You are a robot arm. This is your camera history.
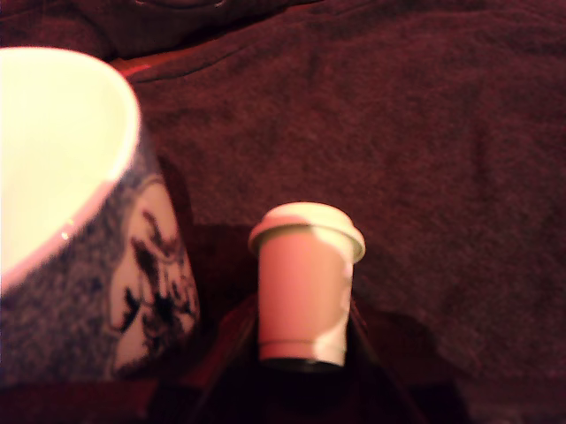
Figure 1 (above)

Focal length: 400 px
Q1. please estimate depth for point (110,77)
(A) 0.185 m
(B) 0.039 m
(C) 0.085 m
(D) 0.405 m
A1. (C) 0.085 m

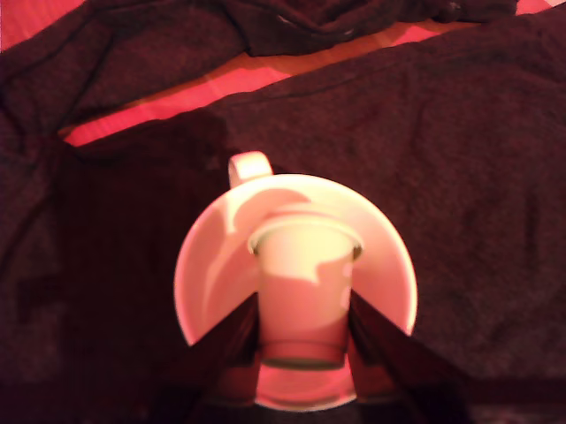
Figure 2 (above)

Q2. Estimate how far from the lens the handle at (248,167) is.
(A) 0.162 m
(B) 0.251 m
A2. (A) 0.162 m

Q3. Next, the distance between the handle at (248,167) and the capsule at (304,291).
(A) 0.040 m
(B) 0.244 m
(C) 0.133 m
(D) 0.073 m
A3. (D) 0.073 m

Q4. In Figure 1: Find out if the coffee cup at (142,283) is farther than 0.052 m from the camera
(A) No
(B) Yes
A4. (B) Yes

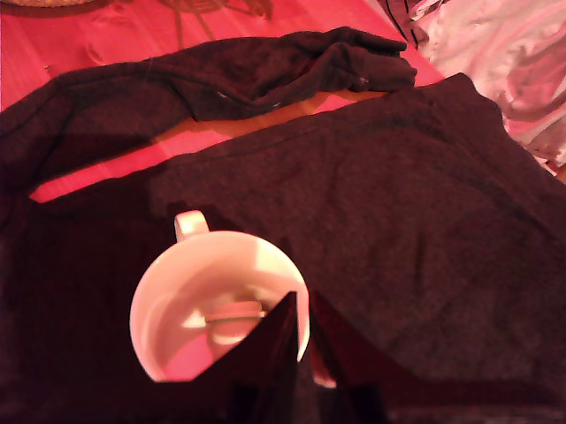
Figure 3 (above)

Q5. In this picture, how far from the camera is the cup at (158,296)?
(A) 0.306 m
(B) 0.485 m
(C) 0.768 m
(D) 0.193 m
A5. (D) 0.193 m

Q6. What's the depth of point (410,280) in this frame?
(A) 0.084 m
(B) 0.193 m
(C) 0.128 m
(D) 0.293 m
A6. (D) 0.293 m

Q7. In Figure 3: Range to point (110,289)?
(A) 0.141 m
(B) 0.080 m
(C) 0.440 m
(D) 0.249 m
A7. (D) 0.249 m

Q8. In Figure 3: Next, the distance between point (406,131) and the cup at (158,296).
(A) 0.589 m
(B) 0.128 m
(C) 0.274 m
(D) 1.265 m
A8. (C) 0.274 m

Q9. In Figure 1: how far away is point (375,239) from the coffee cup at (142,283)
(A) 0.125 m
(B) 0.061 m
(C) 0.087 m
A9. (C) 0.087 m

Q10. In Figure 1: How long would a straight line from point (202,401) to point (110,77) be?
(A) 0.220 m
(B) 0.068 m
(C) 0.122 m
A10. (B) 0.068 m

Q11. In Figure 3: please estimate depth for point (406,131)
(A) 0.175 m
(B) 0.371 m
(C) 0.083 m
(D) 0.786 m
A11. (B) 0.371 m

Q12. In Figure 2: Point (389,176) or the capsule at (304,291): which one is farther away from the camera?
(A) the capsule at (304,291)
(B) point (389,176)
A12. (B) point (389,176)

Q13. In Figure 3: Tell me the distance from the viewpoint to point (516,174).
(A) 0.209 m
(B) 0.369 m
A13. (B) 0.369 m

